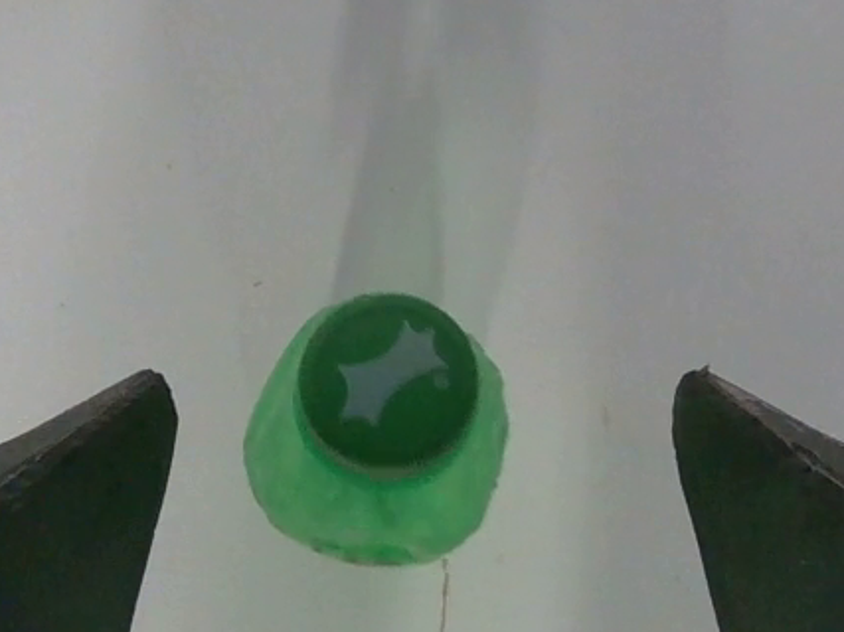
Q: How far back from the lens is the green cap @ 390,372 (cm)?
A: 13 centimeters or so.
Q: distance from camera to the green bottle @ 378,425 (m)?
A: Depth: 0.13 meters.
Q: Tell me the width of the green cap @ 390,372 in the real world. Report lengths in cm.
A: Something like 3 centimeters.
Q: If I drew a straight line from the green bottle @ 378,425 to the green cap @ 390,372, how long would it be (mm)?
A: 8 millimeters or so.
